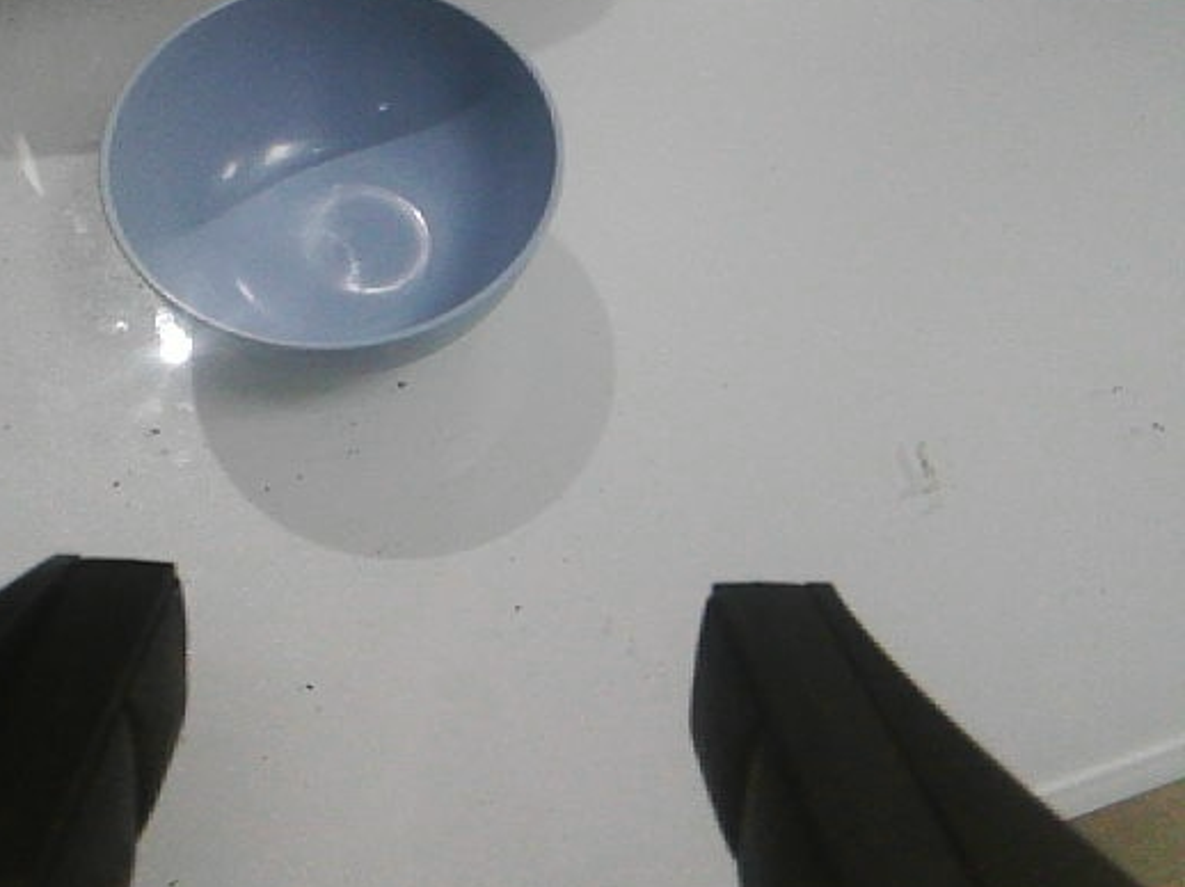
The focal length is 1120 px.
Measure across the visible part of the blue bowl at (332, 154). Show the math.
True size ≈ 13.1 cm
Edge pixels: (101, 164), (557, 164)
Size in the image = 557 - 101 = 456 px
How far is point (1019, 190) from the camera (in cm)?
38.8
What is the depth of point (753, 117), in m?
0.405
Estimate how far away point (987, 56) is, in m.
0.416
